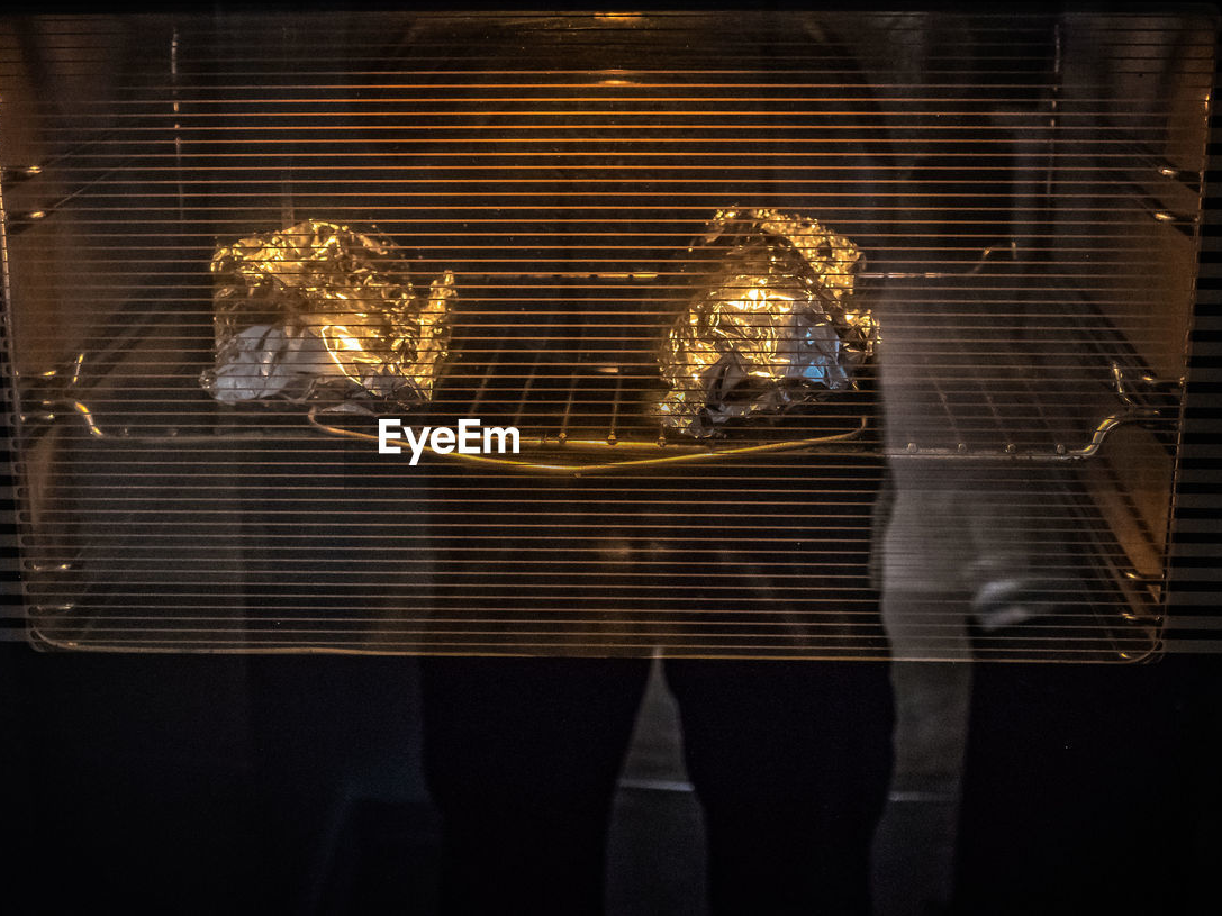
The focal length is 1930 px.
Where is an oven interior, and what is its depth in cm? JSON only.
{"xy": [585, 323], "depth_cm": 75.5}
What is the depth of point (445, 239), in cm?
75.2
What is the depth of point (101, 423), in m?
0.773
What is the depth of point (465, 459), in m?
0.771
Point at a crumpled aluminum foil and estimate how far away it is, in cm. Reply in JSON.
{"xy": [324, 322], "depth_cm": 78.3}
